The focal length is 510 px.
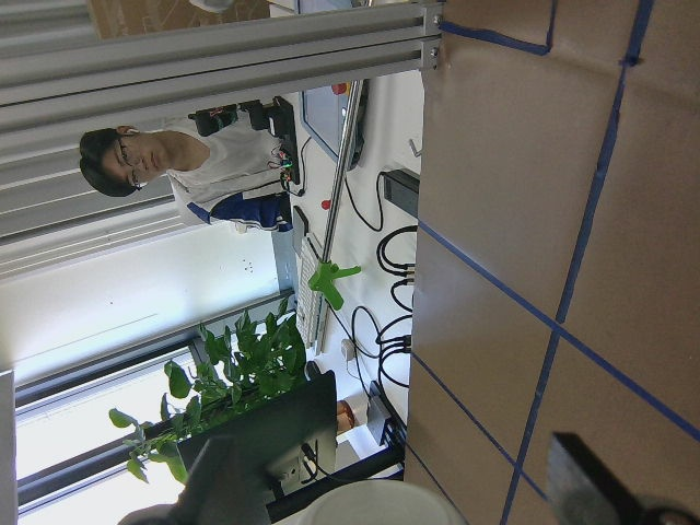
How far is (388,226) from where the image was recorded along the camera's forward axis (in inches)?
35.59

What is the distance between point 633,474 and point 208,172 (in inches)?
52.87

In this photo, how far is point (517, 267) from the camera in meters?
0.528

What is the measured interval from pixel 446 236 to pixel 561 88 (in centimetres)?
24.5

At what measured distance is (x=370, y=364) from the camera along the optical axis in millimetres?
1194

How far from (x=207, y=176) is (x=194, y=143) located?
105 millimetres

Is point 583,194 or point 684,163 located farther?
point 583,194

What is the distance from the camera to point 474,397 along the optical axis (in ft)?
2.252

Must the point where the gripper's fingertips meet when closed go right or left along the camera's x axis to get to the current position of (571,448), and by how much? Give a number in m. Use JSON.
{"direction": "right", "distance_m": 0.045}

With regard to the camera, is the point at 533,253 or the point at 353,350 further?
the point at 353,350

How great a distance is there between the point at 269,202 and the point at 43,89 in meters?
1.300

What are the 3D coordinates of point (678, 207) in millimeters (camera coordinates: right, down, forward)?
(231, -39, 359)

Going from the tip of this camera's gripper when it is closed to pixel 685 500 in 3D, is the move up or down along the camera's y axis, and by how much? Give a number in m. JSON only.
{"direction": "down", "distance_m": 0.146}

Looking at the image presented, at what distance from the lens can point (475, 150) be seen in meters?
0.530

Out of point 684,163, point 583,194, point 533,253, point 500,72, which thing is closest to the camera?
point 684,163

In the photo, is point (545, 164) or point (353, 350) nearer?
point (545, 164)

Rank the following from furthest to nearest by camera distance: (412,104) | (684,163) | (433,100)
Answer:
(412,104)
(433,100)
(684,163)

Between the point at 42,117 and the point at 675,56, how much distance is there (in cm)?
44.4

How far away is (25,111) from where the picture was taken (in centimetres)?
36.5

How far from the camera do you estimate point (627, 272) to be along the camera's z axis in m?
0.413

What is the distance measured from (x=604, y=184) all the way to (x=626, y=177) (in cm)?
2.1

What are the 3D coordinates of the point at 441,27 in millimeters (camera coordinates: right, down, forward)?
(88, -232, 502)

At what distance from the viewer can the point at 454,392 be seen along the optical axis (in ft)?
2.400

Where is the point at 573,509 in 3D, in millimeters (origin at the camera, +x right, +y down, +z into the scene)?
(56, 62, 128)

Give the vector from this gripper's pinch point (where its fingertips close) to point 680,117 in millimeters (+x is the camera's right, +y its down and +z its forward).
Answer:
(208, -155, 179)

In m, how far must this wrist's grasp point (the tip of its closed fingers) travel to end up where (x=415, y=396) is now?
0.721

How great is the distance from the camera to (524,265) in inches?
20.43
